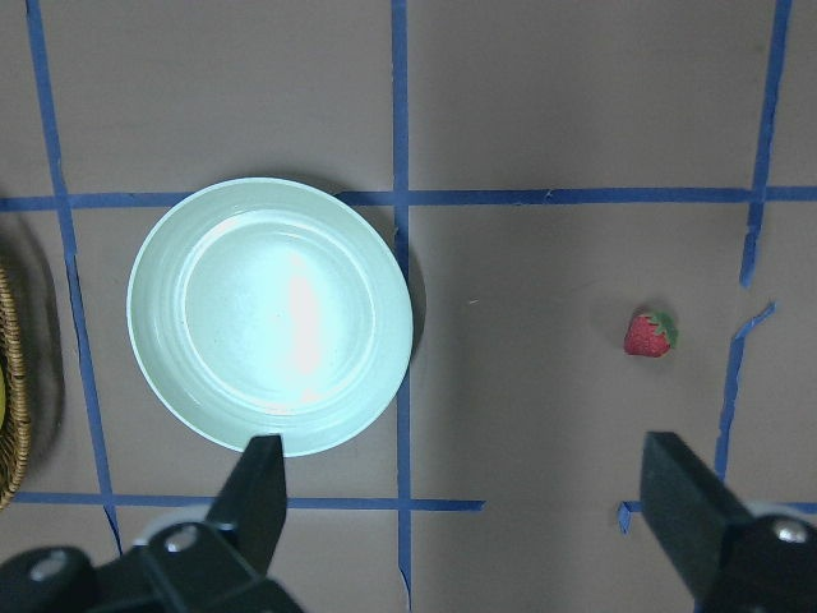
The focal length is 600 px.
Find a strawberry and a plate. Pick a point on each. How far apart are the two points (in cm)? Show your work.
Strawberry: at (651, 337), depth ≈ 39.3 cm
Plate: at (271, 307), depth ≈ 42.3 cm
Offset in the image plane ≈ 25.8 cm
Depth offset = 42.3 - 39.3 = 3.0 cm
Total distance = √(offset in the image plane² + depth offset²) = √(25.8² + 3.0²) = 26.0 cm
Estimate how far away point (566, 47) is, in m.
0.379
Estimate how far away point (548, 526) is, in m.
0.465
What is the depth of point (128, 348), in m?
0.442
